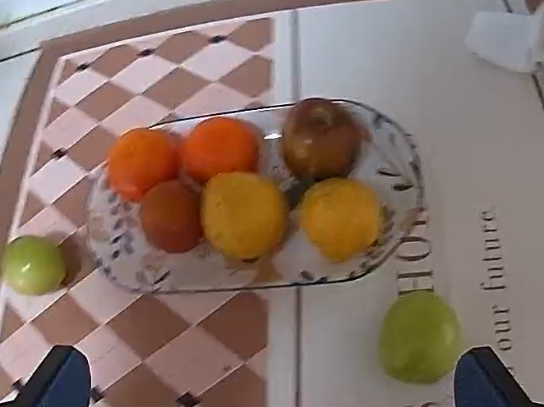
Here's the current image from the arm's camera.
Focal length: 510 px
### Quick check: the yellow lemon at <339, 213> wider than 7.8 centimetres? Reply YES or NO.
NO.

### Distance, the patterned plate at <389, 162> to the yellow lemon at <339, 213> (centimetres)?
Roughly 8.4 centimetres.

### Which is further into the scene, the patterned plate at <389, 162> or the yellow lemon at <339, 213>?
The patterned plate.

